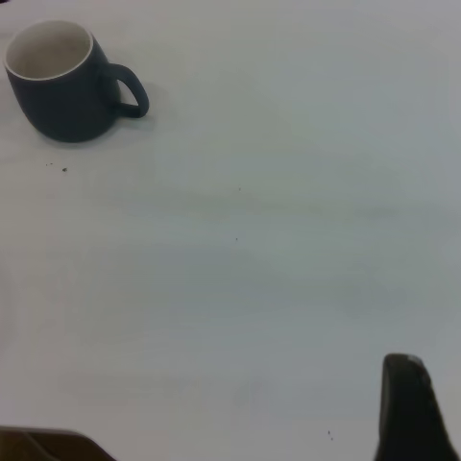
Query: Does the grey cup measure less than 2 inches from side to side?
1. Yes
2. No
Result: 2.
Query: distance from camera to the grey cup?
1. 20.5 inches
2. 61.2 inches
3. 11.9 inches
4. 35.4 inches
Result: 1.
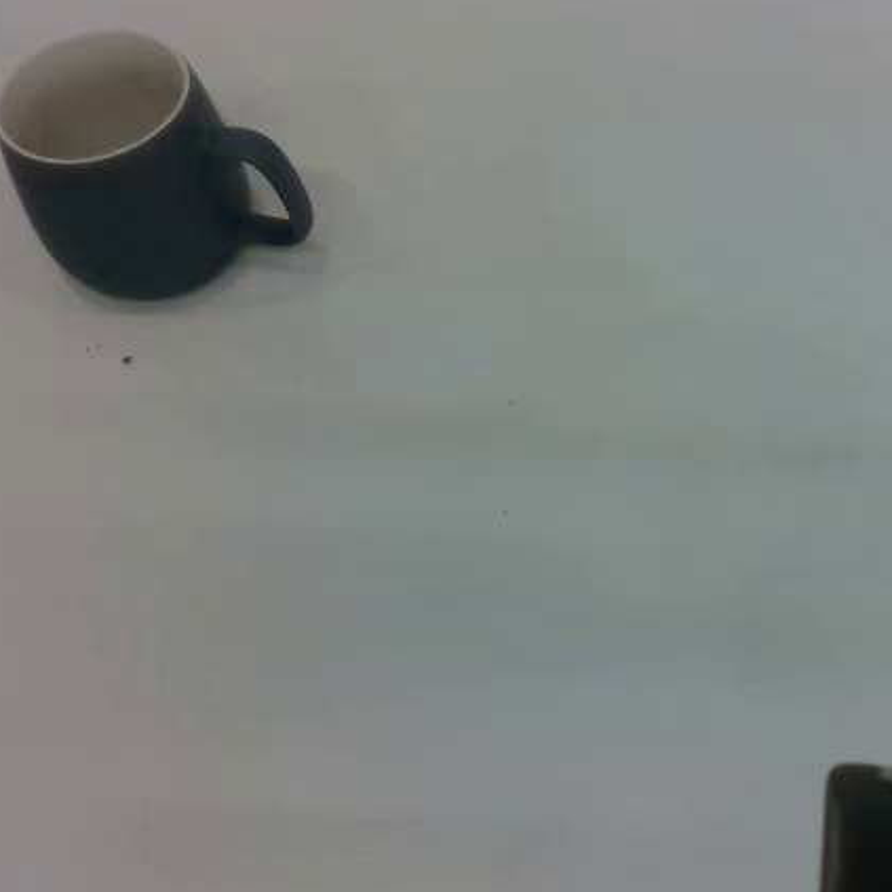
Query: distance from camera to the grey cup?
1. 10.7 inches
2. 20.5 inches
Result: 2.
